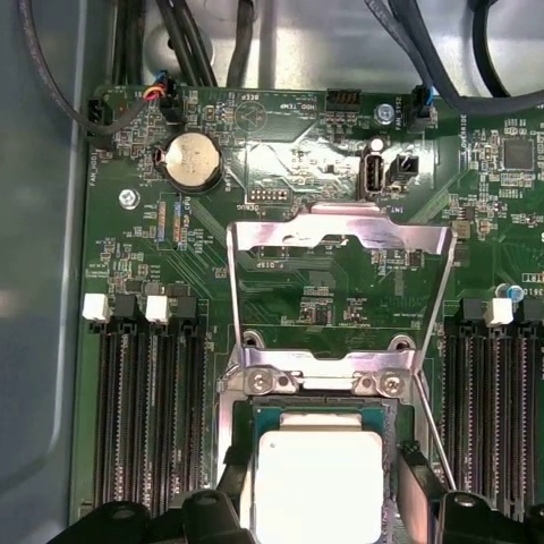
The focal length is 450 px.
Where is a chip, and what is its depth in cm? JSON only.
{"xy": [517, 150], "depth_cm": 17.0}
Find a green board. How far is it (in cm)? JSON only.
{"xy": [491, 176], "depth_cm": 17.0}
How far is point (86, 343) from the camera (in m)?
0.16
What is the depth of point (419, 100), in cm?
15.7
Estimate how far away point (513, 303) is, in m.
0.16
